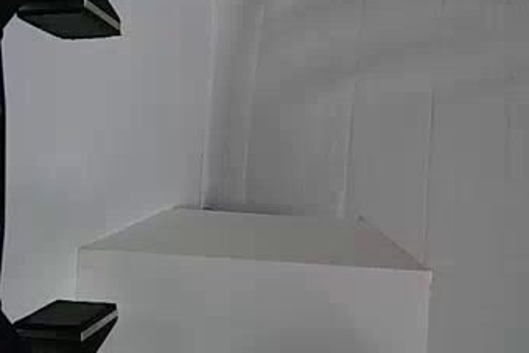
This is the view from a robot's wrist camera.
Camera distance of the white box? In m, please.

around 0.381 m

